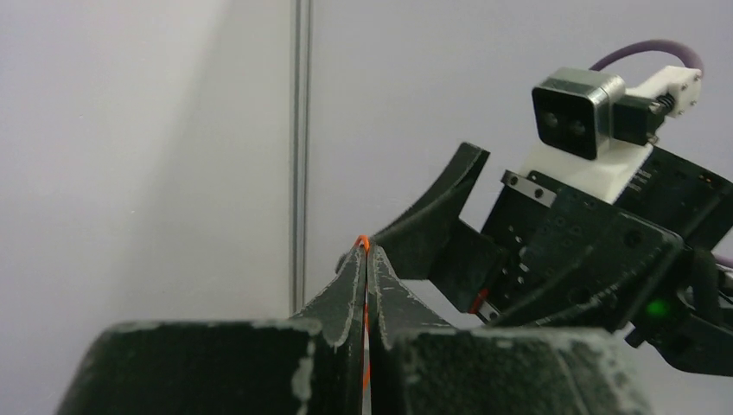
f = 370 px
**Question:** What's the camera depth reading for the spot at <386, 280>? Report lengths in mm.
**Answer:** 104 millimeters

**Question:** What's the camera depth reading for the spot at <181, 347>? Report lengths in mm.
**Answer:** 32 millimeters

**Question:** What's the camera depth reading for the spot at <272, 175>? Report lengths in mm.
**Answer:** 690 millimeters

